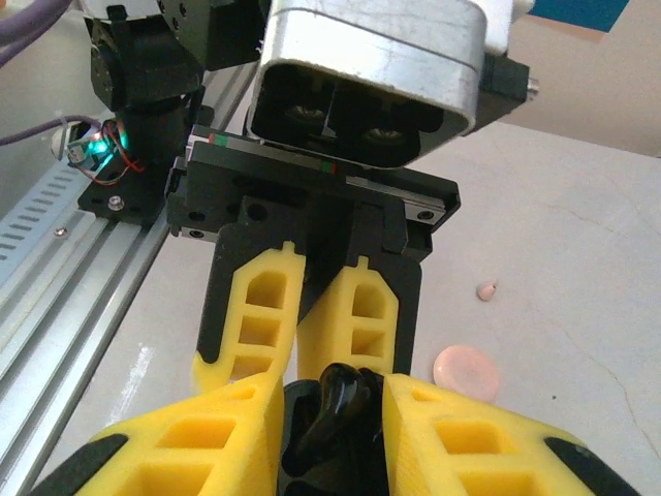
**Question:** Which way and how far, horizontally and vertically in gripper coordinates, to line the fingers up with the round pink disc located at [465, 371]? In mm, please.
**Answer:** 100 right / 147 down

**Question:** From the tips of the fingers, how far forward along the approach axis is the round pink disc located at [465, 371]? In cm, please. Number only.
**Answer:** 16.1

